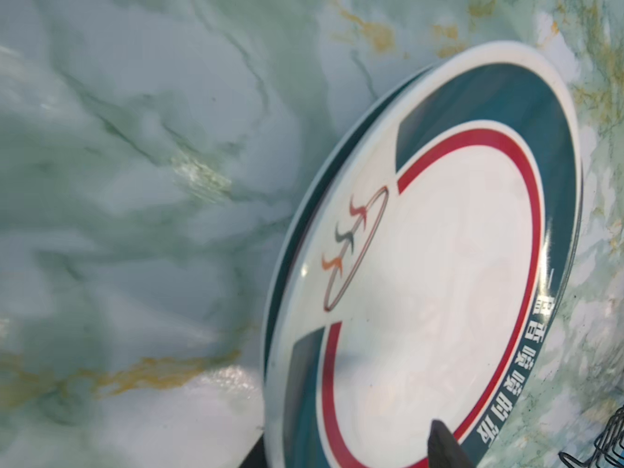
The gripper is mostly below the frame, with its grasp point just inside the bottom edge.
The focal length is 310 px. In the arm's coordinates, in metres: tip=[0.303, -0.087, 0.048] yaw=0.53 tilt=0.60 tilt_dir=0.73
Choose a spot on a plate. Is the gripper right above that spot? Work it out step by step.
Plate: pixel (427, 259)
Spot straight below the gripper: (324, 402)
Offset right in the image ~ 0.050 m
Offset up in the image ~ 0.038 m
Image right, in the arm's axes = (cos(yaw), sin(yaw)) = (cos(0.53), sin(0.53)) = (0.863, 0.506)
Image up, in the arm's axes = (-sin(yaw), cos(yaw)) = (-0.506, 0.863)
Move = offset right * image right + offset up * image up = 0.050 * (0.863, 0.506) + 0.038 * (-0.506, 0.863) = (0.024, 0.058) m
Target = tip + move = (0.303, -0.087) + (0.024, 0.058) = (0.327, -0.029) m
Length of the move = sqrt(0.024**2 + 0.058**2) = 0.063 m
Lined up (within 0.02 m)? 0.063 >= 0.02, so no
